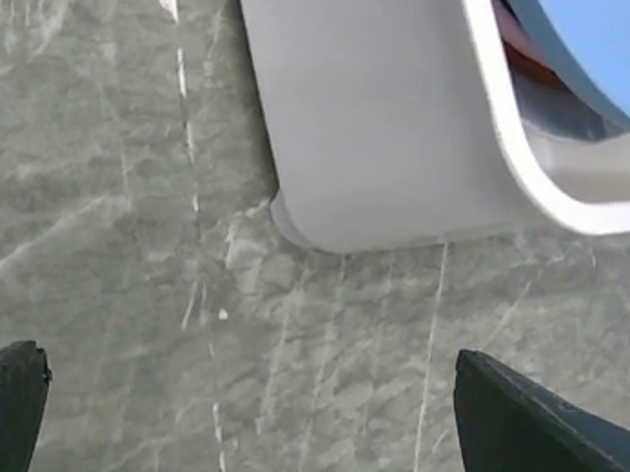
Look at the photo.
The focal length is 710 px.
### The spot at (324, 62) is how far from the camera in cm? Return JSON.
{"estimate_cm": 30.8}

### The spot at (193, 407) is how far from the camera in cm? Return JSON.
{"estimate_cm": 32.3}

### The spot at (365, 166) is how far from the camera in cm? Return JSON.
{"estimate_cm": 29.4}

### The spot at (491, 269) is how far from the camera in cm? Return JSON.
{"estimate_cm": 47.3}

